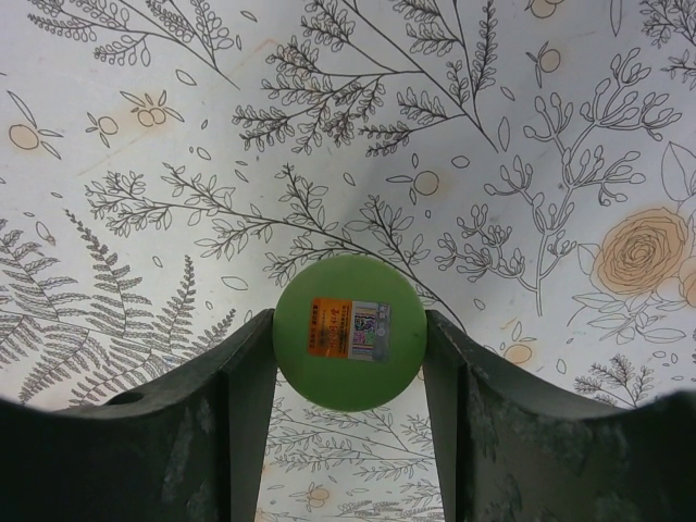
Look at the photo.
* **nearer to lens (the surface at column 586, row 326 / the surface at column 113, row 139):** The surface at column 113, row 139
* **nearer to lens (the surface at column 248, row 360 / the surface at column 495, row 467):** The surface at column 495, row 467
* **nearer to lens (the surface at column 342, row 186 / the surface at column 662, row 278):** The surface at column 342, row 186
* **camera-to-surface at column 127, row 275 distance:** 6.4 inches
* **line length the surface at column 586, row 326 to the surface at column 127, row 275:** 7.6 inches
